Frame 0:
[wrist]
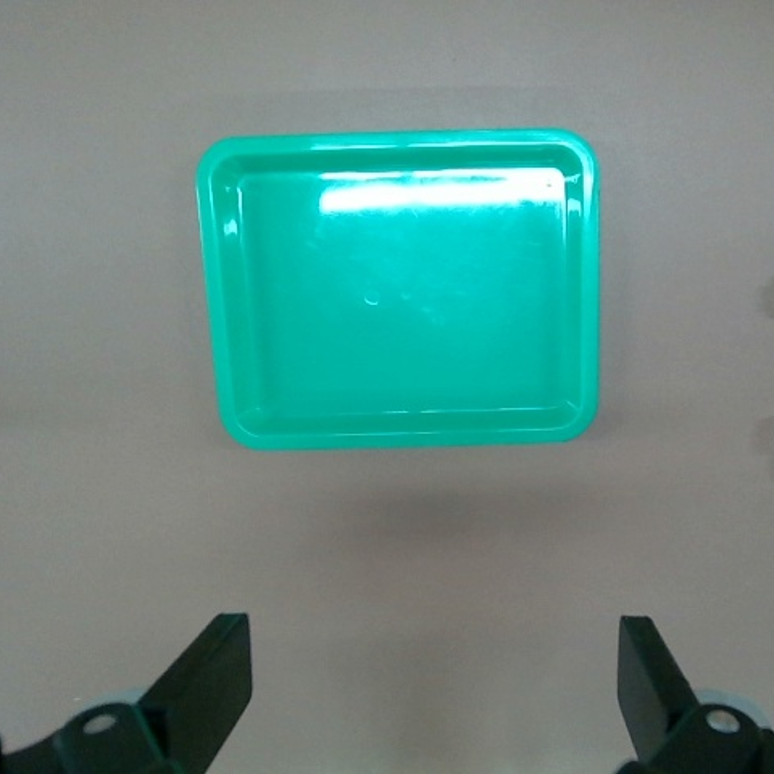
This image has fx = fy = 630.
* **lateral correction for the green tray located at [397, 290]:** Left
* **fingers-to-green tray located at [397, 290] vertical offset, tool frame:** Up 12 centimeters
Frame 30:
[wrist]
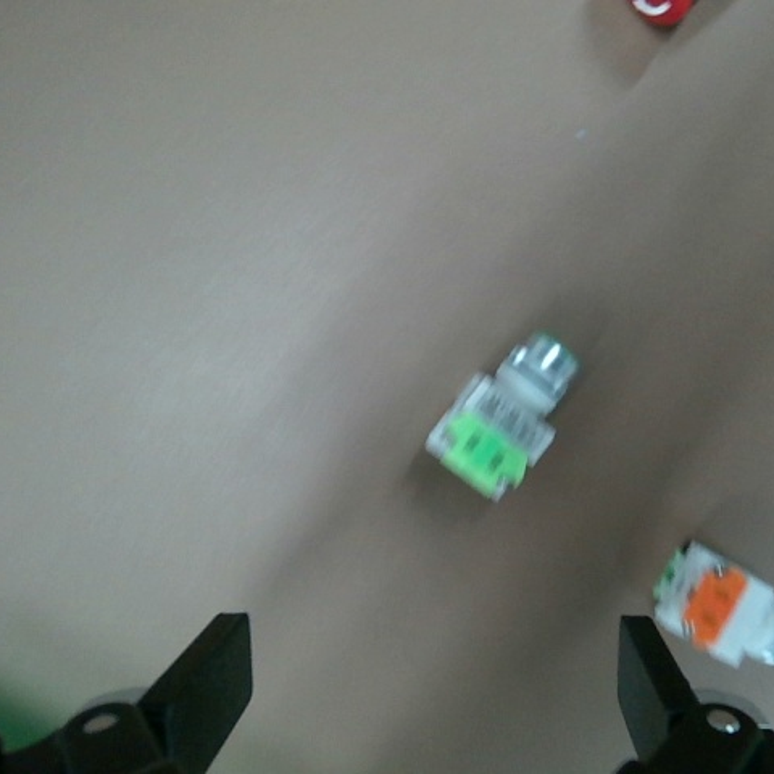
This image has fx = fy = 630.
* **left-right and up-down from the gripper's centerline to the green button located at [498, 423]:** Right 2 centimeters, up 4 centimeters
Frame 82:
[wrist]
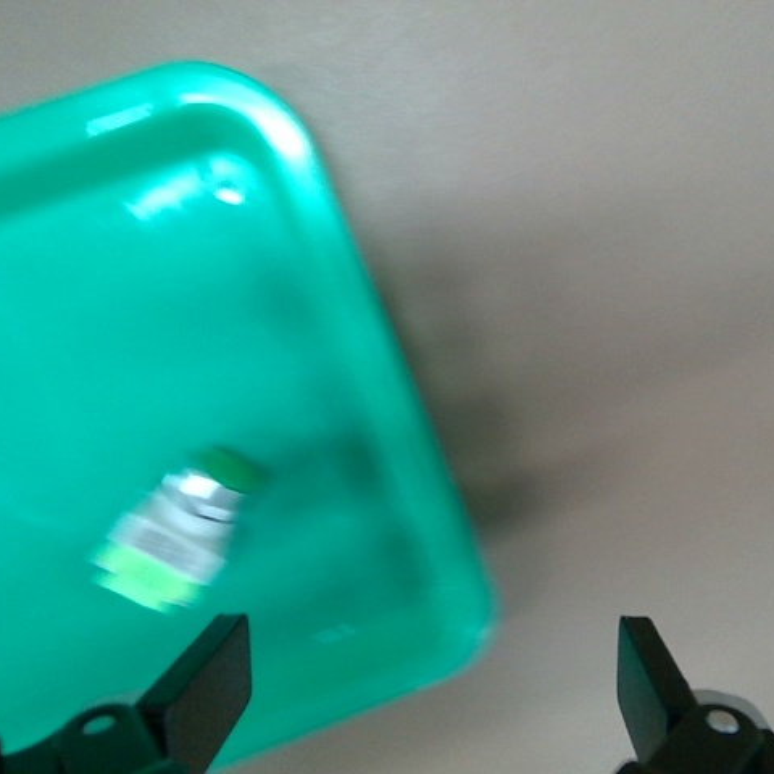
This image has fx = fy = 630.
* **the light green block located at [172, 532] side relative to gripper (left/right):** Left
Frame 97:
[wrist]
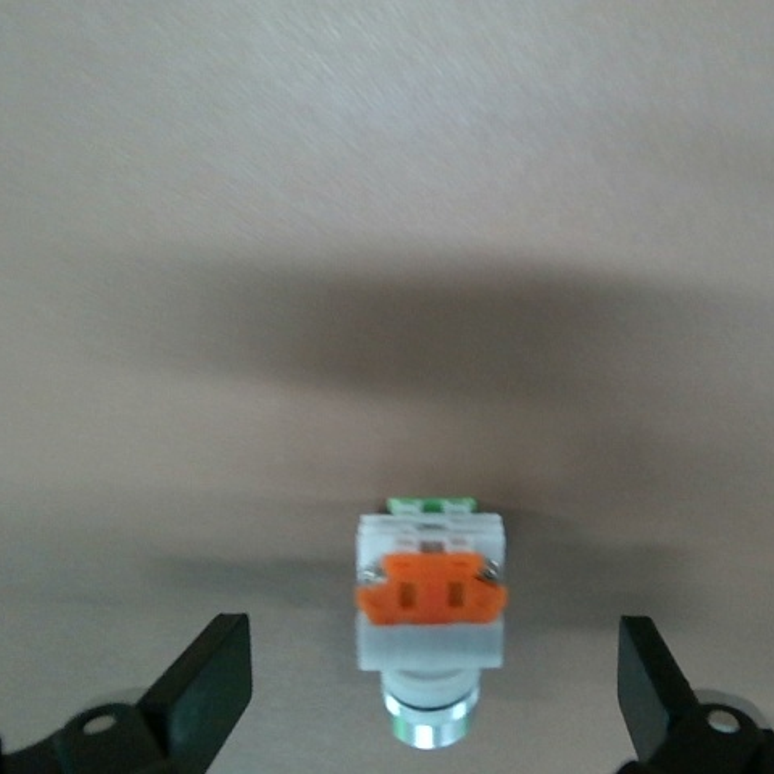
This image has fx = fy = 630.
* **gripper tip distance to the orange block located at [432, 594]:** 3 centimeters
